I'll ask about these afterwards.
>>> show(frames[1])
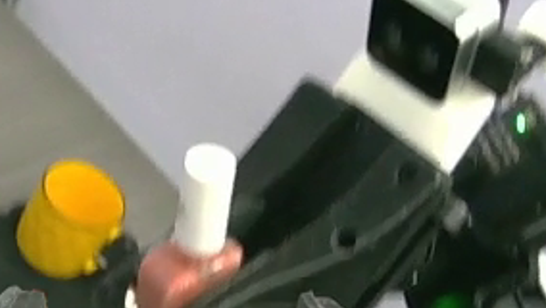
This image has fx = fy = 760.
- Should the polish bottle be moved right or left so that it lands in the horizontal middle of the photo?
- Right
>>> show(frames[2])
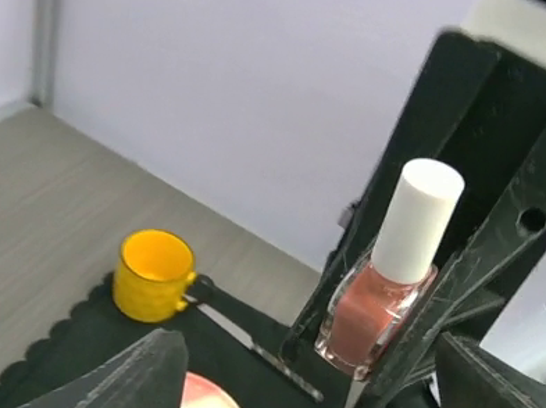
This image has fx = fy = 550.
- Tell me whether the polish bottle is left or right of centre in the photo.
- Right
